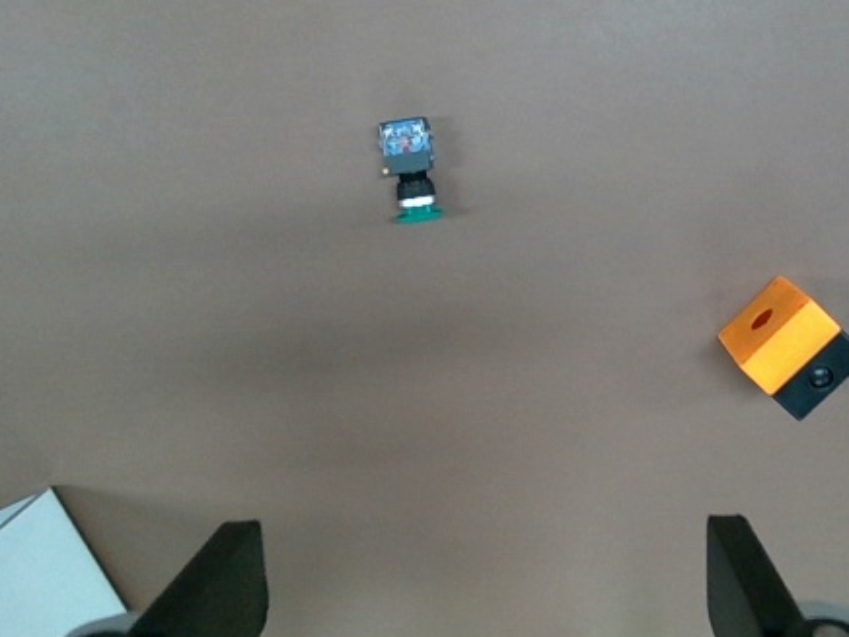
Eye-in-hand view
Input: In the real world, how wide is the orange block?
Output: 7.0cm, roughly.
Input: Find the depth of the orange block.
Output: Looks like 54.8cm.
